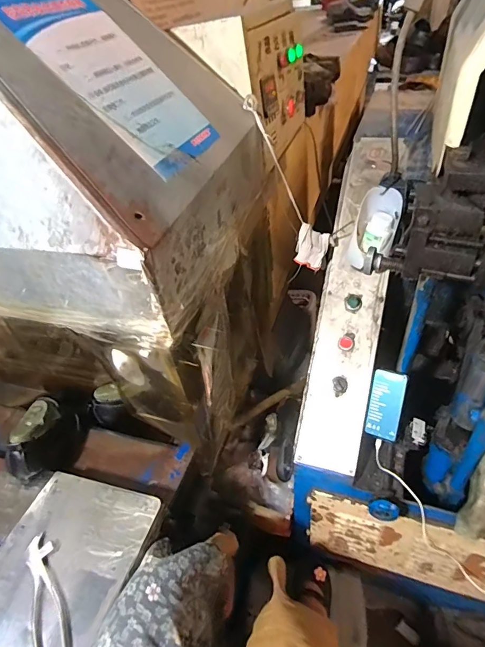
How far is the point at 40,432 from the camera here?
0.79 meters

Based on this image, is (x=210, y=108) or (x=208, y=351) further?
(x=208, y=351)

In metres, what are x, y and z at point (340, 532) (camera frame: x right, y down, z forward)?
(0.239, 0.505, 0.986)

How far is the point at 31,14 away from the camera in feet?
1.85

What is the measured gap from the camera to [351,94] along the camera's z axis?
2.18 m

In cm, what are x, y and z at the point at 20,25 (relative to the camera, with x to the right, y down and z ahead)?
(-28.6, -38.5, 54.5)

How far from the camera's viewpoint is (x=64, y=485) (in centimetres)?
73.9

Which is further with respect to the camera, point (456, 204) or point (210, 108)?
point (210, 108)

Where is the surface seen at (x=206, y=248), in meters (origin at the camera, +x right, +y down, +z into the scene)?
(-0.057, -0.122, 0.669)

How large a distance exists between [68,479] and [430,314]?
0.89 meters

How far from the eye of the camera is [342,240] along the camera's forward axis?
90.7 centimetres

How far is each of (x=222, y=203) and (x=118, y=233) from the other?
0.26 metres

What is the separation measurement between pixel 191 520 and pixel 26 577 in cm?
37.4

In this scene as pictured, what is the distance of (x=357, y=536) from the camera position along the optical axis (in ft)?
3.18

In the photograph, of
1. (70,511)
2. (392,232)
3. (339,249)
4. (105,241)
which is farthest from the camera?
(339,249)

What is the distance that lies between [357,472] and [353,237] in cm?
48.4

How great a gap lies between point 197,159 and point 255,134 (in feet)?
0.74

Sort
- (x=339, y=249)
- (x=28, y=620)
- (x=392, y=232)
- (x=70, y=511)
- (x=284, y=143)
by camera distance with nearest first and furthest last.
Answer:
(x=28, y=620)
(x=70, y=511)
(x=392, y=232)
(x=339, y=249)
(x=284, y=143)

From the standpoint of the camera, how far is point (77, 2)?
0.63m

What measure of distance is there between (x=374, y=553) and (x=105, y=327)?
2.850 ft

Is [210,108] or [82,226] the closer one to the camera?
[82,226]

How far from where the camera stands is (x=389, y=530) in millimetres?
914

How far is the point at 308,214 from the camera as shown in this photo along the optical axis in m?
1.52
